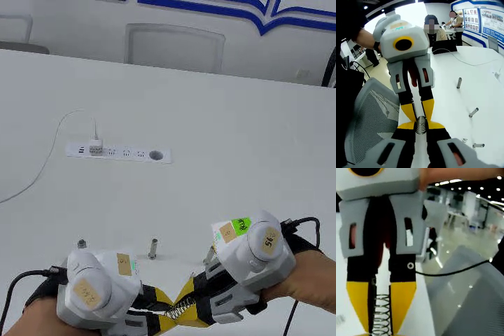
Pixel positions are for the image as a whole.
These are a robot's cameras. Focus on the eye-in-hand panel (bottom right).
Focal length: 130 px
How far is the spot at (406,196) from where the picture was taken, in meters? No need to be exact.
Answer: 0.12
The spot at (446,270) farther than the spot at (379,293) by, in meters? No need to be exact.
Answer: 0.05
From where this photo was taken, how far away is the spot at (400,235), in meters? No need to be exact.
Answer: 0.11
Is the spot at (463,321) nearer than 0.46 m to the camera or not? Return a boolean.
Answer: True
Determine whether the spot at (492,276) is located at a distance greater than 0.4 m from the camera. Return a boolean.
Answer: False
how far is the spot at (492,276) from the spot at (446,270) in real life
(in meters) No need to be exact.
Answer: 0.14
